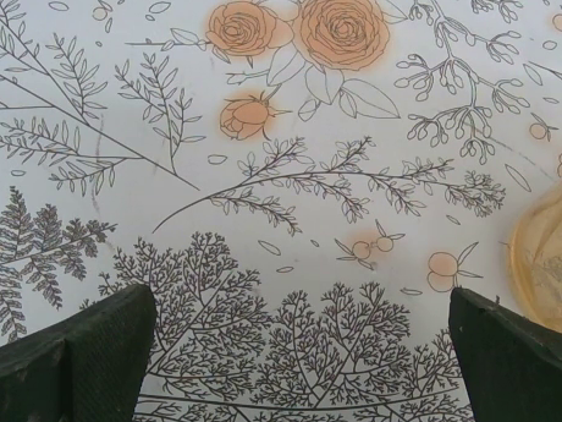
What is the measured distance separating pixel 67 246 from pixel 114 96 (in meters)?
0.060

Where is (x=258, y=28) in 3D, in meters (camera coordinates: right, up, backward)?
(-0.009, 0.074, -0.199)

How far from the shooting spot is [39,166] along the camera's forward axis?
17.8cm

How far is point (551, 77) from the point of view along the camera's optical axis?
198 mm

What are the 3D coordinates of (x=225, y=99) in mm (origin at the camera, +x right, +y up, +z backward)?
(-21, 43, -189)

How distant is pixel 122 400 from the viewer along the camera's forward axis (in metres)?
0.122

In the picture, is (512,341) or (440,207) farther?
(440,207)

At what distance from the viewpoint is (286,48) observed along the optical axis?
0.197 meters

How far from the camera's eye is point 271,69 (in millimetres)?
194

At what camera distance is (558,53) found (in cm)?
20.1

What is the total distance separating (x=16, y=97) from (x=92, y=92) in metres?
0.028

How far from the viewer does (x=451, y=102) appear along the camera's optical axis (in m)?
0.192

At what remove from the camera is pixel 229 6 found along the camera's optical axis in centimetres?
20.2

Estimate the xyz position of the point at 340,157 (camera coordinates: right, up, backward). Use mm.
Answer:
(23, 20, -184)

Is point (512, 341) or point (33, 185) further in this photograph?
point (33, 185)

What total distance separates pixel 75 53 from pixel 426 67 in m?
0.141

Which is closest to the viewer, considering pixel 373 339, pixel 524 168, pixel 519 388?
pixel 519 388

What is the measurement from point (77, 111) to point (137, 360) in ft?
0.334

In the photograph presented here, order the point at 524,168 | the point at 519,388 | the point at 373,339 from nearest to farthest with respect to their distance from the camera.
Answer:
the point at 519,388, the point at 373,339, the point at 524,168

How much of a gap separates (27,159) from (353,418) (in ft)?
0.487

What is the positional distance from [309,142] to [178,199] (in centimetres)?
5.4

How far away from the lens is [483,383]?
4.62 inches
